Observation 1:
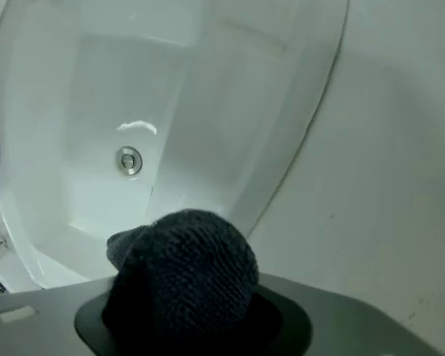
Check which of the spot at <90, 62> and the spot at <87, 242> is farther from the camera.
The spot at <87, 242>
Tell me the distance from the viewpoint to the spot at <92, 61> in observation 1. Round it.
About 0.17 meters
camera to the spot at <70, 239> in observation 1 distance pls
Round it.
About 0.28 meters
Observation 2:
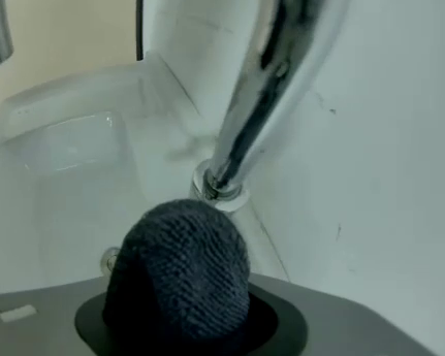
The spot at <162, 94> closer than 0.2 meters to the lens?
Nope
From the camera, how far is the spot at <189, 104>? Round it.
About 0.30 meters
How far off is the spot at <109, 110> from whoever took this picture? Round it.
About 0.29 meters
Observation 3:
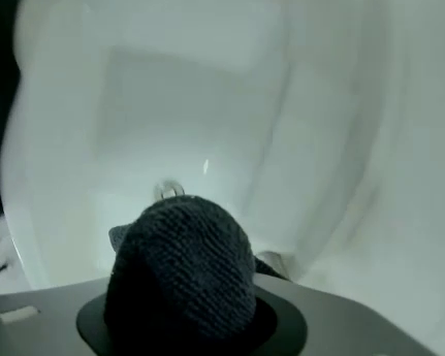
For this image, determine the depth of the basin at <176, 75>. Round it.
About 0.19 meters
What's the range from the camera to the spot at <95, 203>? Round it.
About 0.21 meters
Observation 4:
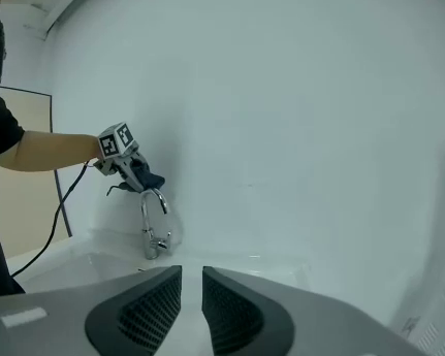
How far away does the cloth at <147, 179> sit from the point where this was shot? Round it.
About 0.42 meters
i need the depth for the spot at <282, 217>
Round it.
About 0.44 meters
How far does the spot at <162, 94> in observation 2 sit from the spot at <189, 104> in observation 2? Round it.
About 0.09 meters
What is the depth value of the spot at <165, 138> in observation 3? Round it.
About 0.21 meters
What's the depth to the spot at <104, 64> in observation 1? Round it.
About 0.18 meters
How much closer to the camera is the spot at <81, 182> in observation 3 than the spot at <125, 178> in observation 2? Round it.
0.07 meters
